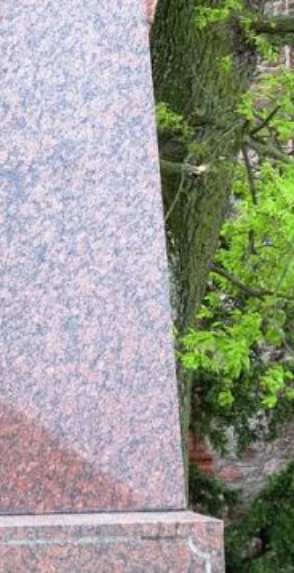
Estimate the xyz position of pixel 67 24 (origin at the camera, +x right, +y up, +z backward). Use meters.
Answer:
(-0.28, 0.92, -6.99)

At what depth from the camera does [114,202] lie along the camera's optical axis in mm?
6822

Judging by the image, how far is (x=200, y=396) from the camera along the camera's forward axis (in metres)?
17.0

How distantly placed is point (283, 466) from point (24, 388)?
11.8 m

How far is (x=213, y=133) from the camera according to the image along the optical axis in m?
11.3

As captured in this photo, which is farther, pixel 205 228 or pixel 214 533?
pixel 205 228

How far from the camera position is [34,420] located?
6618 millimetres

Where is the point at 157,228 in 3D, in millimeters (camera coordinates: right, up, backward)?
(35, 200, -6798)

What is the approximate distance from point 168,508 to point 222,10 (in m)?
5.26

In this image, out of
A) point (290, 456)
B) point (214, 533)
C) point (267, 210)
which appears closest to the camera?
point (214, 533)

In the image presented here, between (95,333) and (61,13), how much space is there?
117 cm

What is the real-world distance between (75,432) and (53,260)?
0.60 metres

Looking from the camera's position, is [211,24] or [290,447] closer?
[211,24]

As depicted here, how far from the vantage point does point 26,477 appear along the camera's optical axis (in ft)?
21.5

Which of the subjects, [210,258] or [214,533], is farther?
[210,258]

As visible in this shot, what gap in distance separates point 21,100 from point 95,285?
722 millimetres

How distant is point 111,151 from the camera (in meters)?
6.87

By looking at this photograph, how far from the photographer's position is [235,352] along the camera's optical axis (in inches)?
443

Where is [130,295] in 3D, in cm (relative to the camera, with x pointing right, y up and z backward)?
(-6, -3, -673)

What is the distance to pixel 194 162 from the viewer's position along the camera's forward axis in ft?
36.9

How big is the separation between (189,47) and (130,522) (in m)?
5.60

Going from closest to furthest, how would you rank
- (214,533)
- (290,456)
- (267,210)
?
1. (214,533)
2. (267,210)
3. (290,456)

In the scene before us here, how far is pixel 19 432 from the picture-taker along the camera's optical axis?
6.61 m
